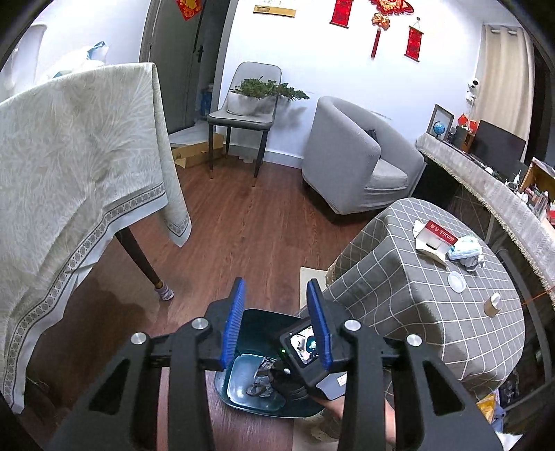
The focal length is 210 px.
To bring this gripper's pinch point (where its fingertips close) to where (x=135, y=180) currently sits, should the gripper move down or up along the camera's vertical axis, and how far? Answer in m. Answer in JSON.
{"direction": "up", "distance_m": 0.121}

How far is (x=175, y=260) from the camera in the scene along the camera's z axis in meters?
0.817

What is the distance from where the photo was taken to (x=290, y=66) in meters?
1.246

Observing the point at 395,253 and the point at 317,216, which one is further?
the point at 317,216

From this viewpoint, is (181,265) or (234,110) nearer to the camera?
(181,265)

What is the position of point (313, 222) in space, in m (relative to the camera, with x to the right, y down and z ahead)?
(0.211, -0.040, 1.203)

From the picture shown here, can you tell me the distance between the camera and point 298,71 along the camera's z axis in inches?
49.90

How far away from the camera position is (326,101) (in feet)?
3.544

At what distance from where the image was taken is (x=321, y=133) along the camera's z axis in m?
1.126

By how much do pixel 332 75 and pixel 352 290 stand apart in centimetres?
157.8

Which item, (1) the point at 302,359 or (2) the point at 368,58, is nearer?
(1) the point at 302,359

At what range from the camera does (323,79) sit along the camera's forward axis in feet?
4.211

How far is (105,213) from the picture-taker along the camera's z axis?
26.5cm

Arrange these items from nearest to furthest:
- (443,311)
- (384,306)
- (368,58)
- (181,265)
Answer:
(443,311)
(384,306)
(181,265)
(368,58)

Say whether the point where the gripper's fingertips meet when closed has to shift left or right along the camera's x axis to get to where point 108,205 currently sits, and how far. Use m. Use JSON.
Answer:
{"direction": "left", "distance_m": 0.274}

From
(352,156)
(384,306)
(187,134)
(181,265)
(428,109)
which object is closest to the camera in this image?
(384,306)

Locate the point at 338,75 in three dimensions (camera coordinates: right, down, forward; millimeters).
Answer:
(472, -1161, 1243)

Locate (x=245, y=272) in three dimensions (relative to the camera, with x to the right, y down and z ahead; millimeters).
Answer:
(-126, 174, 854)

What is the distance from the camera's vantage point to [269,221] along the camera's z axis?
1141 millimetres

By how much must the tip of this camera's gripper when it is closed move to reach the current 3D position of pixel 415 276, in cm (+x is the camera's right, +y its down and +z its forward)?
(19.7, 3.1, 12.0)

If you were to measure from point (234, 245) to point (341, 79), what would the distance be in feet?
4.658

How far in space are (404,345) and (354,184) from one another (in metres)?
1.034

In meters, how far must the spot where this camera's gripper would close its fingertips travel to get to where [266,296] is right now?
0.688

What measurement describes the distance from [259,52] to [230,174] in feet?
3.290

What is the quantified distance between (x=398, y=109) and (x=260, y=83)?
44.40 inches

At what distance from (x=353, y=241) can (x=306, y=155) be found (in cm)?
96.7

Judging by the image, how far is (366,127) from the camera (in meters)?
1.339
